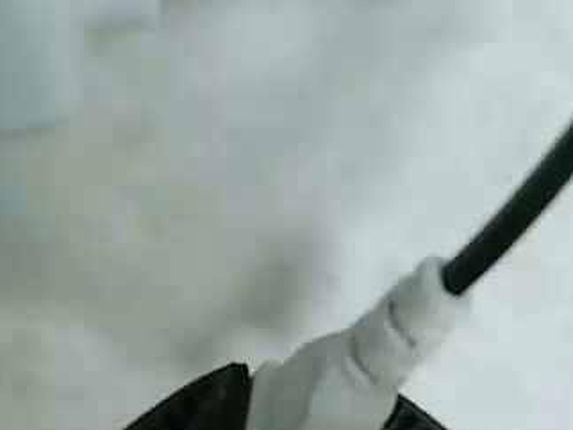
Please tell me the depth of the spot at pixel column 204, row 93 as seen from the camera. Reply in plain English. The range from the camera to the spot at pixel column 204, row 93 is 10.6 centimetres.
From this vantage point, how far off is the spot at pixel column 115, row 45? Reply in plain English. In this image, the depth of the spot at pixel column 115, row 45 is roughly 10.2 centimetres.
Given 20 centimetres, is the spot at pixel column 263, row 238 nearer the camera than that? Yes
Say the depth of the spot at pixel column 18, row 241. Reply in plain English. The distance between the lens and the spot at pixel column 18, row 241 is 11.9 centimetres.
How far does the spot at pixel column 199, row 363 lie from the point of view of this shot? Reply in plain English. The distance from the camera to the spot at pixel column 199, row 363 is 13.4 centimetres.
